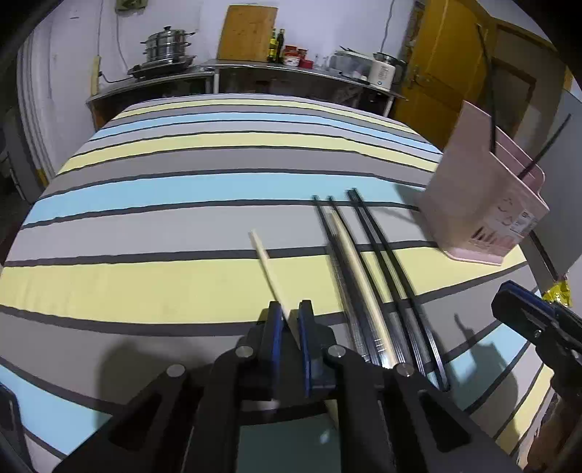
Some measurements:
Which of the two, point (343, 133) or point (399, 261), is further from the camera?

point (343, 133)

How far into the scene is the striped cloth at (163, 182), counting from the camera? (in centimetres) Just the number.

18.5

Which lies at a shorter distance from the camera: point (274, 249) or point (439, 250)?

point (274, 249)

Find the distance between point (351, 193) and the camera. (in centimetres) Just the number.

21.3

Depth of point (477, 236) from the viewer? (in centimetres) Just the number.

16.3

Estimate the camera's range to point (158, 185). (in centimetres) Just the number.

18.1

